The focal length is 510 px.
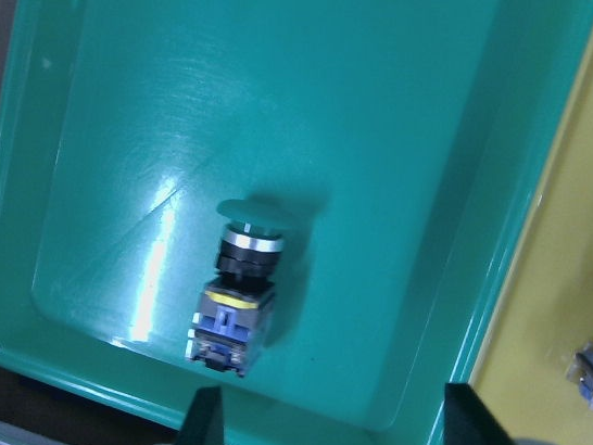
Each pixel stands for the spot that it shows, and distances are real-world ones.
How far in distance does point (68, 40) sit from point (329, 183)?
5.87 inches

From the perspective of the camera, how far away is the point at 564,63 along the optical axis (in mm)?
205

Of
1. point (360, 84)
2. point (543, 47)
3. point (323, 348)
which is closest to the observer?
point (543, 47)

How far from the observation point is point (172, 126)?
0.844 ft

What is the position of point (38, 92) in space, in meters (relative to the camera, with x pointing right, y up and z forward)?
(-0.128, 0.064, 0.250)

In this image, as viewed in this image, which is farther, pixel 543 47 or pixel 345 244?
pixel 345 244

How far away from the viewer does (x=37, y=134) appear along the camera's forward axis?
0.256 meters

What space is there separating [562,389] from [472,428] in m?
0.165

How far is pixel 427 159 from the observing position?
24.4 cm

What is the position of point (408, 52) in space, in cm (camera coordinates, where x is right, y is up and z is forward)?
(5.3, 8.0, 23.9)

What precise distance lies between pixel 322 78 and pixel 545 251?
0.138 metres

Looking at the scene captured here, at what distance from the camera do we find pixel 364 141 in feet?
0.811

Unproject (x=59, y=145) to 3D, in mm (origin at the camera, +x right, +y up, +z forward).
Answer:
(-124, 40, 265)

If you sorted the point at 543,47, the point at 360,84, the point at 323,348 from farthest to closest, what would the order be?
the point at 323,348 → the point at 360,84 → the point at 543,47

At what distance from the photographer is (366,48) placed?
24.1 cm

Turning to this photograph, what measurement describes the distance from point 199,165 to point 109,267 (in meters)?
0.075

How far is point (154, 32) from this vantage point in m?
0.251

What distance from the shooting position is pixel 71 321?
27.9 cm

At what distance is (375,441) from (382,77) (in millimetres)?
183

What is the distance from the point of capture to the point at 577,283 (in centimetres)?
24.9

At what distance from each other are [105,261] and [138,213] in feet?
0.107

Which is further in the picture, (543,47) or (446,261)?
(446,261)

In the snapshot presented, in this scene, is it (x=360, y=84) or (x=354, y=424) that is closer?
(x=360, y=84)
